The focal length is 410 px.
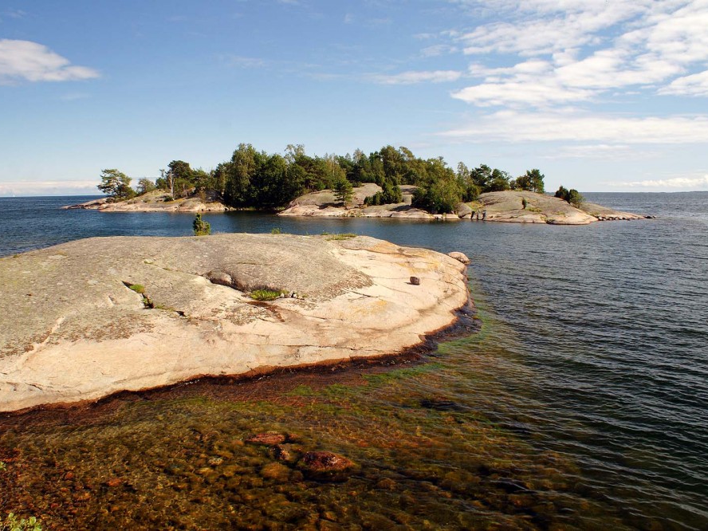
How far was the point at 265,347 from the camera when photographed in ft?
70.1

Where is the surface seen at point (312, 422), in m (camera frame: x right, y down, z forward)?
(-1.66, 6.29, 16.51)

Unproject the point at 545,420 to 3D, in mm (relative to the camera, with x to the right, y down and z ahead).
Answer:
(7827, 6358, 17225)

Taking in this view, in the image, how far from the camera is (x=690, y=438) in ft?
53.0

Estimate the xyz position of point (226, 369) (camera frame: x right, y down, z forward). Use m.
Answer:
(-6.21, 5.08, 19.90)

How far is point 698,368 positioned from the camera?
21525mm

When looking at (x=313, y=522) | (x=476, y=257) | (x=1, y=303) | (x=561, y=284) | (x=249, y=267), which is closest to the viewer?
(x=313, y=522)

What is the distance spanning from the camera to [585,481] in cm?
1372

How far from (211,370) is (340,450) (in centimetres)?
826

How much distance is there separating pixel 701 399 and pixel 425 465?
13662mm

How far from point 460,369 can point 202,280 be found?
55.2 ft

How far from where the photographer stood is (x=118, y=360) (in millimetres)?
18863

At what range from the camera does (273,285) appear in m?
27.0

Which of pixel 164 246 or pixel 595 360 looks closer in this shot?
pixel 595 360

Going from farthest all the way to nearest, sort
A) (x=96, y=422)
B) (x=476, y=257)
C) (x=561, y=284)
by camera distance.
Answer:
(x=476, y=257) > (x=561, y=284) > (x=96, y=422)

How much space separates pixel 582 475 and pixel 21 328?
24.2 m

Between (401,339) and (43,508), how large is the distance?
1758cm

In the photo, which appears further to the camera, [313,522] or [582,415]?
[582,415]

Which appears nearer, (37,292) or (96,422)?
(96,422)

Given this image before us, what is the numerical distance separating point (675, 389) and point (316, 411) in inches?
652

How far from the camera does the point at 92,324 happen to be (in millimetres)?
20452

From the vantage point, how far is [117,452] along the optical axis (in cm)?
1409

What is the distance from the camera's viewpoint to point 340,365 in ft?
70.3
